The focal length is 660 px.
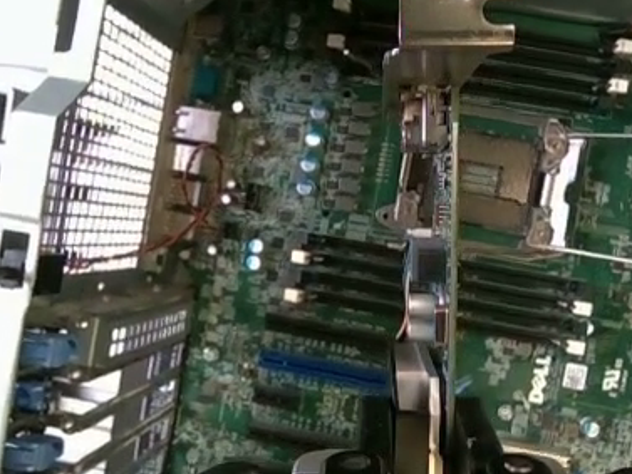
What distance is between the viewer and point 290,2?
0.364 meters

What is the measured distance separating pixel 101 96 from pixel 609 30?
0.246 metres

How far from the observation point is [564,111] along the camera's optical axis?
1.107ft

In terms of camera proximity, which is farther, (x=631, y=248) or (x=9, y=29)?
(x=9, y=29)

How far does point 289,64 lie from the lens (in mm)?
365

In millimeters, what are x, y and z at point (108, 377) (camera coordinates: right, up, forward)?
(-87, -60, 287)

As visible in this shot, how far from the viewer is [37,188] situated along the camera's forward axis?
0.227m

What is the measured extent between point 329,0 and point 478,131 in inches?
4.22

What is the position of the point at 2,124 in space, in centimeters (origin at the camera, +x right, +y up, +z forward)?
(-17.7, 6.4, 38.9)

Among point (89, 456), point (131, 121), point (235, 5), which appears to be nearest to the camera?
point (89, 456)

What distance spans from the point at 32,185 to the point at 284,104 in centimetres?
16.8

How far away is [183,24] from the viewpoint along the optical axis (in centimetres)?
33.9

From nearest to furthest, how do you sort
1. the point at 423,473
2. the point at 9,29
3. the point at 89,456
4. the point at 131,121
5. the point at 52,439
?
the point at 423,473 → the point at 52,439 → the point at 89,456 → the point at 131,121 → the point at 9,29

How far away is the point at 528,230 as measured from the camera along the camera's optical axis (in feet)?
1.106

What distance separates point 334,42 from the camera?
1.119ft

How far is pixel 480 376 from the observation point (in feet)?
1.133

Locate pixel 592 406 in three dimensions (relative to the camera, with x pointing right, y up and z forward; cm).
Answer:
(14.6, -8.9, 33.4)

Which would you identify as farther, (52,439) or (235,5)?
(235,5)

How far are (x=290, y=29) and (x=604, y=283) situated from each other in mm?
216

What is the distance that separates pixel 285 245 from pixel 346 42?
113mm

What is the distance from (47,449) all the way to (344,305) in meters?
0.159

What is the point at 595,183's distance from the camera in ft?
1.096

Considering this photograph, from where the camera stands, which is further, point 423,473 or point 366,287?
point 366,287
